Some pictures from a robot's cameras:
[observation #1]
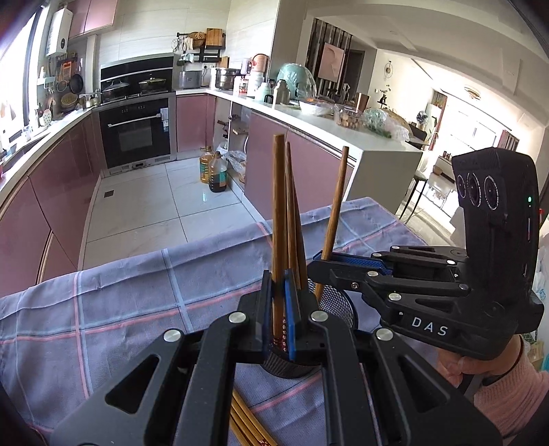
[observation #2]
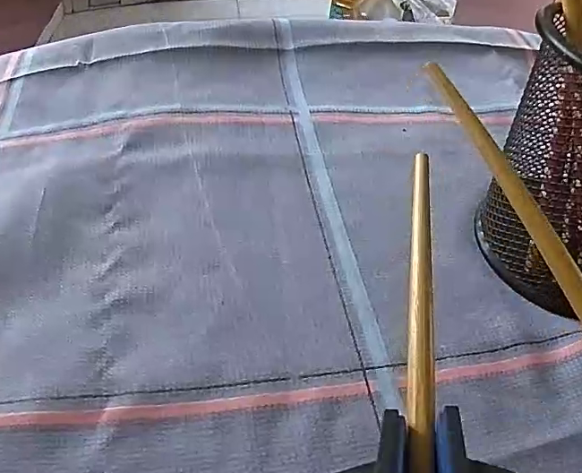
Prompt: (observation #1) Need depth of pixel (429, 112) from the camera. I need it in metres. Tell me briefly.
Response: 4.60 m from the camera.

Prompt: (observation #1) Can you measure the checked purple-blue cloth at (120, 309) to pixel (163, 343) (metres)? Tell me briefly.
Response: Looks like 0.23 m.

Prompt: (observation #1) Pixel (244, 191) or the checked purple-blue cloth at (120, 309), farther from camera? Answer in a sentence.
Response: The farther one is pixel (244, 191).

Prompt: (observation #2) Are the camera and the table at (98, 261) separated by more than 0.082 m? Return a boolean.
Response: True

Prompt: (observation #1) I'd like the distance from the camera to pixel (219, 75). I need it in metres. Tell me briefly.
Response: About 1.59 m.

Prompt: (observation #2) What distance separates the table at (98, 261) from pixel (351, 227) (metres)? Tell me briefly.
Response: Straight line: 0.10 m.

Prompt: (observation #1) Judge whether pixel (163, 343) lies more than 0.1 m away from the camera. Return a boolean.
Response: False

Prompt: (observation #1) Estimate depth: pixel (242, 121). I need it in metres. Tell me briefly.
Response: Close to 1.44 m.

